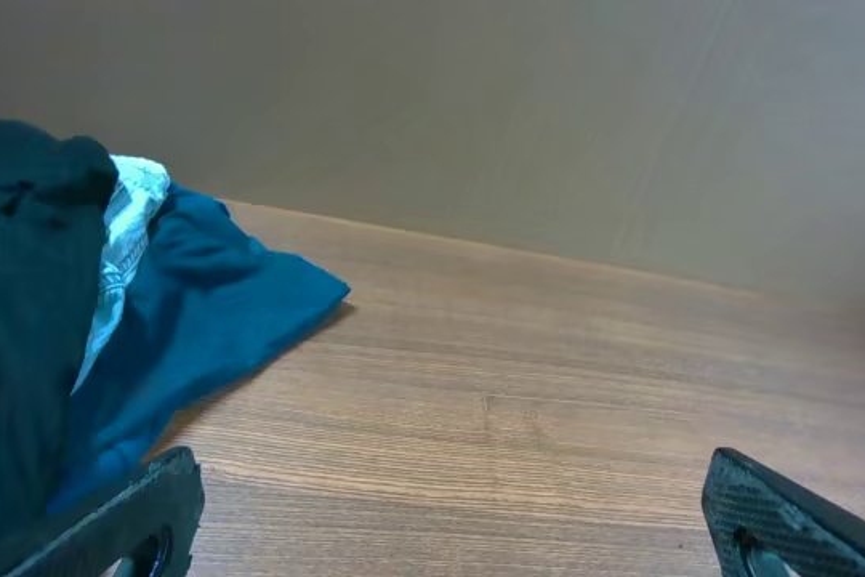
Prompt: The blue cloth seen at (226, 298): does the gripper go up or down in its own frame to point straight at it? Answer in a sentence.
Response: In the end effector's frame, the vertical direction toward the blue cloth seen at (226, 298) is down.

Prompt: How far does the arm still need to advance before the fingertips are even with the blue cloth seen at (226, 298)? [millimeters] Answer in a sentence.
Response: The approach-axis offset between the TCP and the blue cloth seen at (226, 298) is 283 millimeters.

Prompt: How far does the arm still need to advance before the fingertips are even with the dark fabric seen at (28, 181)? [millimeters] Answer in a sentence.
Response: The approach-axis offset between the TCP and the dark fabric seen at (28, 181) is 275 millimeters.

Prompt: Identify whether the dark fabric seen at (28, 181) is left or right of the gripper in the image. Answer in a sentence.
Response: Aligning the TCP with the dark fabric seen at (28, 181) requires a shift to the left.

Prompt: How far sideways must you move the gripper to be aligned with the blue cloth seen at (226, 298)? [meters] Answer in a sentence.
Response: The horizontal offset in the image from the tool tip to the blue cloth seen at (226, 298) is 0.178 meters left.

